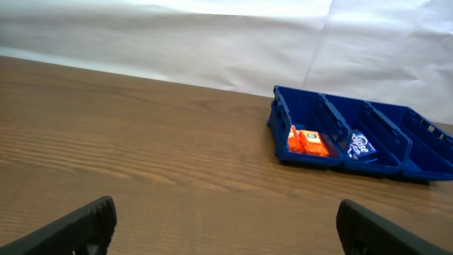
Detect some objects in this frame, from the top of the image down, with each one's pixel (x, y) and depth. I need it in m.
1. blue plastic bin: [302, 109], 0.488 m
2. orange snack package: [307, 142], 0.399 m
3. blue plastic bin: [392, 146], 0.385 m
4. blue snack package: [360, 149], 0.394 m
5. blue plastic bin: [430, 157], 0.408 m

